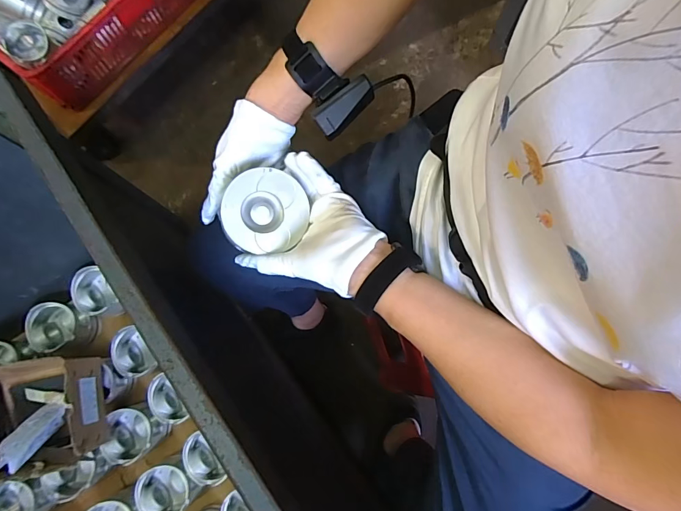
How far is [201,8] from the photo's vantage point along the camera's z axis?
1025mm

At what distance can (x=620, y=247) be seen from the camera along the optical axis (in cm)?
17.0

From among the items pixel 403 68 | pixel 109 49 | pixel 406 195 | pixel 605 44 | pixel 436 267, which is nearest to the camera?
pixel 605 44

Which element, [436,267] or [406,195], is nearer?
[436,267]

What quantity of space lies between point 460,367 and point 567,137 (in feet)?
0.607

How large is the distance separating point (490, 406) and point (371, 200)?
23.6 cm

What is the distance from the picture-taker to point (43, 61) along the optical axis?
849mm

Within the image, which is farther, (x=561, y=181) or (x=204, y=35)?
(x=204, y=35)

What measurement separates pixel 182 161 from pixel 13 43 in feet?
1.391

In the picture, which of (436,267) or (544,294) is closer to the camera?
(544,294)

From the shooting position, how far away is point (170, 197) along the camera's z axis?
1.083 metres

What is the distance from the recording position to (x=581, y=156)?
0.172 meters

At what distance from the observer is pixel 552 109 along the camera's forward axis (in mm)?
177

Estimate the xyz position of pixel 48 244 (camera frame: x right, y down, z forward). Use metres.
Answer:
(-0.493, -0.019, 0.642)

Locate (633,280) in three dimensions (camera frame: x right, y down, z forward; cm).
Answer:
(13.0, 1.1, 16.9)

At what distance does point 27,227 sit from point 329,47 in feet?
1.776

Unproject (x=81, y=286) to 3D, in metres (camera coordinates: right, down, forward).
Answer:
(-0.500, 0.060, 0.734)

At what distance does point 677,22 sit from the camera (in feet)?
0.435

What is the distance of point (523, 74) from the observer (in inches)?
7.45

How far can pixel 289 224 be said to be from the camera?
0.409m

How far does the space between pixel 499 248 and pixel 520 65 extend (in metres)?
0.121

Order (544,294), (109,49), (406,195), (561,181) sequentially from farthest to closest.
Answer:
(109,49) > (406,195) > (544,294) > (561,181)

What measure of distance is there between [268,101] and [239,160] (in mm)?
70
